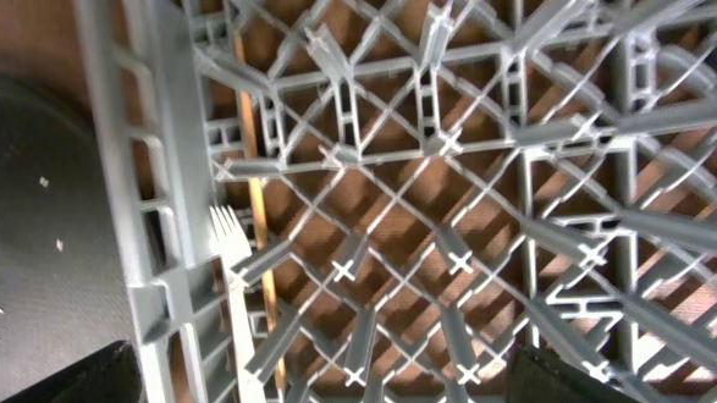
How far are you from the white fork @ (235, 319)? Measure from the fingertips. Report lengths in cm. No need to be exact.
18cm
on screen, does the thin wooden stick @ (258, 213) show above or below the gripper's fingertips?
above
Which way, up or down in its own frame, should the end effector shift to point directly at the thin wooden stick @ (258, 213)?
down
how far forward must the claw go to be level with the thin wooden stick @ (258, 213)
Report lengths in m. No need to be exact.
0.16m
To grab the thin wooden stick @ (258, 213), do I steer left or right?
left
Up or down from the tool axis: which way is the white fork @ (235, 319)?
down
